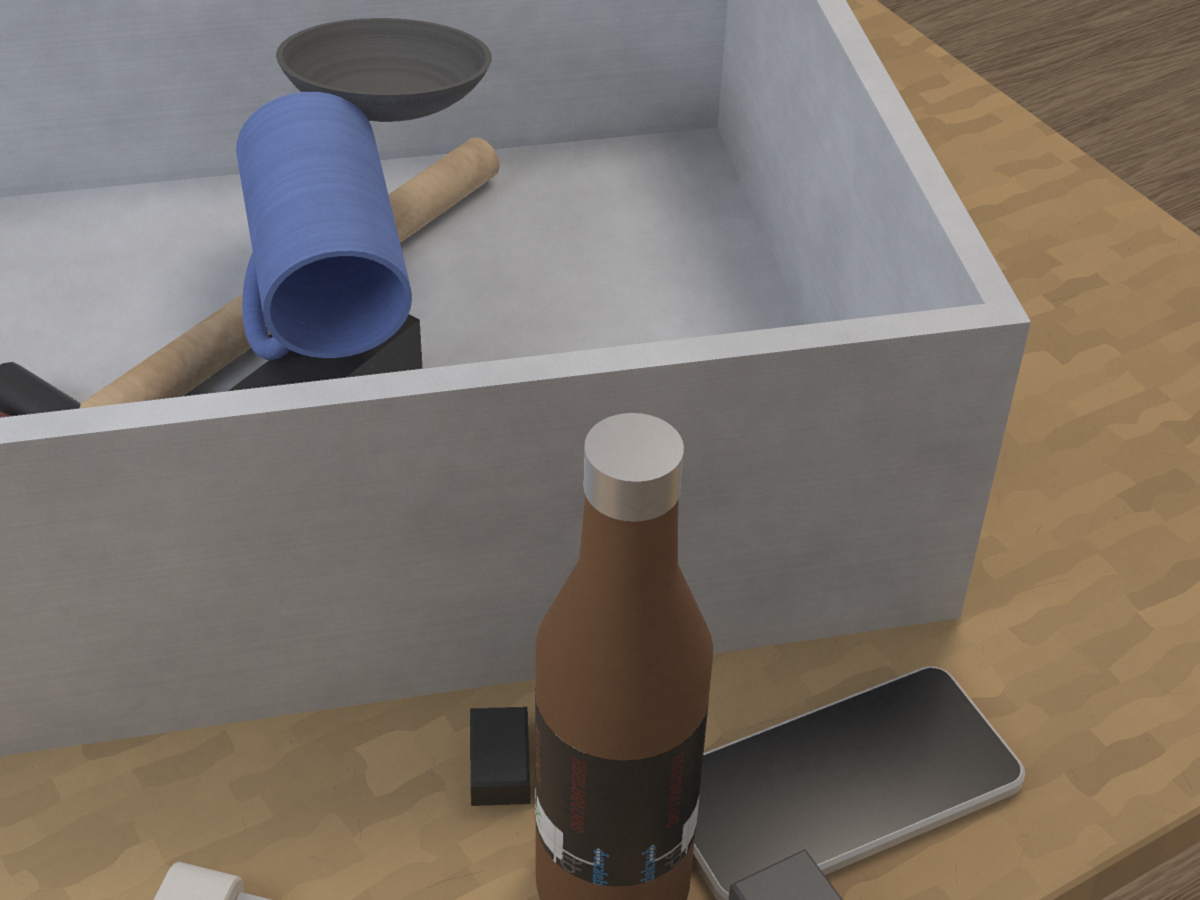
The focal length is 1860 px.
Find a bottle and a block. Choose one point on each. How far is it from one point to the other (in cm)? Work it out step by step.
Bottle: pixel (622, 684), depth: about 59.9 cm
Block: pixel (499, 756), depth: about 74.2 cm
Difference in the image plane: about 6.7 cm
Depth difference = 74.2 - 59.9 = 14.3 cm
Straight-line distance = sqrt(difference in the image plane^2 + depth difference^2) = sqrt(6.7^2 + 14.3^2) = 15.8 cm
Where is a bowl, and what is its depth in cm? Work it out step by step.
Position in the image: (386, 65)
Opposite edges: (282, 70), (486, 70)
Apparent size = 486 - 282 = 204 px
True size: about 9.9 cm
Distance from the camera = focal length * true size / apparent size = 1860 * 9.9 / 204 = 90.3 cm
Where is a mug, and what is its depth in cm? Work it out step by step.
Position in the image: (312, 217)
Opposite edges: (319, 92), (329, 357)
Apparent size = sqrt((329 - 319)^2 + (357 - 92)^2) = 265 px
True size: about 12.4 cm
Distance from the camera = focal length * true size / apparent size = 1860 * 12.4 / 265 = 87.0 cm
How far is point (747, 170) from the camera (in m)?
1.035
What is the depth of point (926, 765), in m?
0.753
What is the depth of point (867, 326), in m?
0.700
